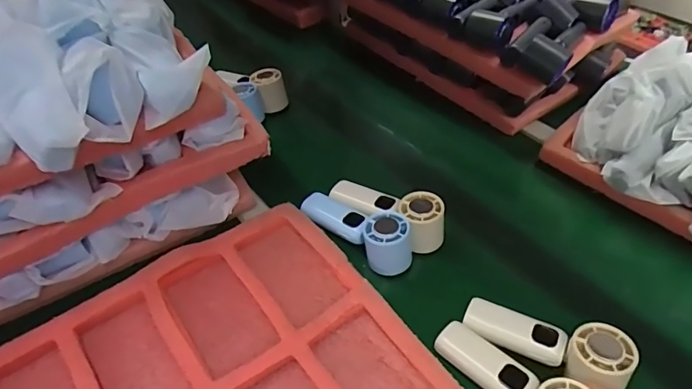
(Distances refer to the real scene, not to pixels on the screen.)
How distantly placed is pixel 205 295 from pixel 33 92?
25.4 cm

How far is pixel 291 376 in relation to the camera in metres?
0.430

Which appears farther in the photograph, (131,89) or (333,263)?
(333,263)

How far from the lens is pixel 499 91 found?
71.0 cm

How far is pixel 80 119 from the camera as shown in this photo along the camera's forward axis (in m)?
0.397

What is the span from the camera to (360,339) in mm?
464

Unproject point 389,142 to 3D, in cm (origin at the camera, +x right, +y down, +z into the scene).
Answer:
(9.2, -11.1, 95.9)

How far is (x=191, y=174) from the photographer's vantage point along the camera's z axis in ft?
1.698

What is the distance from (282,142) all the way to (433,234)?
454 mm

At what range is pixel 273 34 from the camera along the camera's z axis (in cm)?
96.8

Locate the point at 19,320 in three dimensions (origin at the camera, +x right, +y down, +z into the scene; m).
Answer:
(-0.352, 0.135, 0.483)

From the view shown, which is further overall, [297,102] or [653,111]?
[297,102]

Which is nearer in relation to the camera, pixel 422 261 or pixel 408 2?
pixel 422 261

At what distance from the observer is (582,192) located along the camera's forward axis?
671 millimetres

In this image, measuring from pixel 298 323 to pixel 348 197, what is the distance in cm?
18.3

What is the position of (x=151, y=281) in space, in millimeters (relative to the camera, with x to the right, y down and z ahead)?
(-215, 96, 494)

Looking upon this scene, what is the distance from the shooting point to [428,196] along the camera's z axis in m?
0.548

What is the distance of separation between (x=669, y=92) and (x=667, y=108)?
0.021 metres

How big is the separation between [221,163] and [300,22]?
0.551 meters

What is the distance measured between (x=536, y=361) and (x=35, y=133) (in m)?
0.503

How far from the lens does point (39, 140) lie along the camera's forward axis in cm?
39.0

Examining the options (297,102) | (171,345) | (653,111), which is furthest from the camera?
(297,102)

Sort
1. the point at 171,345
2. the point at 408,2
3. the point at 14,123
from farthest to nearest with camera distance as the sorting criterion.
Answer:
the point at 408,2 → the point at 171,345 → the point at 14,123
